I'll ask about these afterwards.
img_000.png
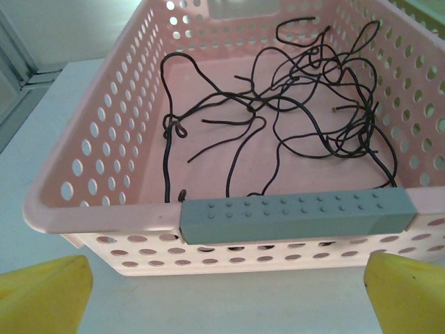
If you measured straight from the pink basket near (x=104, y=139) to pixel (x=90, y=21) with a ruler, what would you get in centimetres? I get 31.5 centimeters.
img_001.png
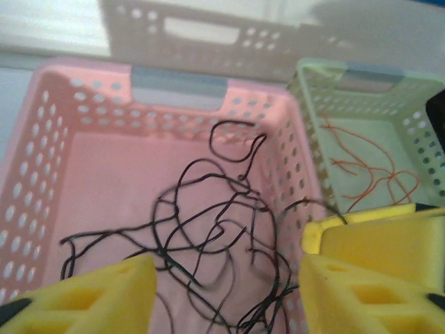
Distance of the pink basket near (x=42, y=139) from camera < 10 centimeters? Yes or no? No.
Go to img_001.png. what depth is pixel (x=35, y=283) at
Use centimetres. It's 18.8 centimeters away.
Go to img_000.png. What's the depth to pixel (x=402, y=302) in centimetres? I'd estimate 7.6 centimeters.
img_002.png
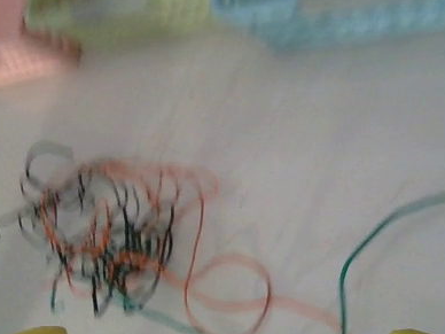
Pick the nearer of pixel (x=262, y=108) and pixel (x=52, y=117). Pixel (x=262, y=108), I think.
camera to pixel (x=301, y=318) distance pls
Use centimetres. Pixel (x=301, y=318) sits about 31.2 centimeters away.
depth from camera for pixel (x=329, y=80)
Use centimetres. 34.0 centimeters from the camera.
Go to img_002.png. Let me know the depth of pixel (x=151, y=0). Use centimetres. Close to 35.8 centimeters.
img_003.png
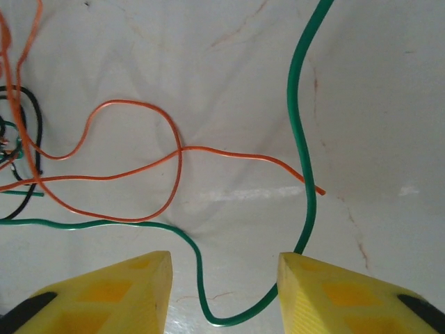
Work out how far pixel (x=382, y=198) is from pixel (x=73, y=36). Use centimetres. It comes to 16.1 centimeters.
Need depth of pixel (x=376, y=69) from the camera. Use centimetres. I'd say 9.2 centimeters.
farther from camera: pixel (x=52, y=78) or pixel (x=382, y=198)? pixel (x=52, y=78)
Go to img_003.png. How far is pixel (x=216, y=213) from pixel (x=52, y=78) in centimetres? I get 11.9 centimeters.
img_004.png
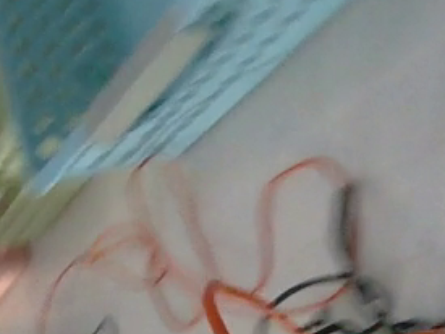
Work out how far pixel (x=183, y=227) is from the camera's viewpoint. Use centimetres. Roughly 35.8 centimeters.
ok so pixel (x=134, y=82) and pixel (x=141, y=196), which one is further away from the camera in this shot Pixel (x=141, y=196) is the farther one.
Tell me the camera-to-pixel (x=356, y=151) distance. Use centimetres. Estimated at 25.8 centimeters.
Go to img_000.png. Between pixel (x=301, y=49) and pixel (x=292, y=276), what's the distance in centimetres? I get 25.2 centimeters.
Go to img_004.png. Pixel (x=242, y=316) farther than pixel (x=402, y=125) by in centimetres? 8.0 centimeters farther.
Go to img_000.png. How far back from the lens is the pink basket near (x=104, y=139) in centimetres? It's roughly 16.6 centimeters from the lens.
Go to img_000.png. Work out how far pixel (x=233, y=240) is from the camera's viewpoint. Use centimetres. 10.6 centimeters or so.
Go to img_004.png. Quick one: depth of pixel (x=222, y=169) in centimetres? Roughly 32.7 centimeters.
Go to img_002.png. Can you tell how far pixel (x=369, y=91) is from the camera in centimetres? That's 32.3 centimeters.
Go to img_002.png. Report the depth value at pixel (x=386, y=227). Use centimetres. 29.7 centimeters or so.
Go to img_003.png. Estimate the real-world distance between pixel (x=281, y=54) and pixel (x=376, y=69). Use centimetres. I get 3.3 centimeters.
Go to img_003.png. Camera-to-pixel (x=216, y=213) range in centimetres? Around 14.2 centimeters.
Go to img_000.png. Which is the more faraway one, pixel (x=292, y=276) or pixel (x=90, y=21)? That's pixel (x=90, y=21).
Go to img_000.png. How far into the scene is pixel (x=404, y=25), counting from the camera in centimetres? It's 18.8 centimeters away.
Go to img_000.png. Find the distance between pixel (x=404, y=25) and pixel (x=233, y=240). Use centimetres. Around 19.4 centimeters, point to point.
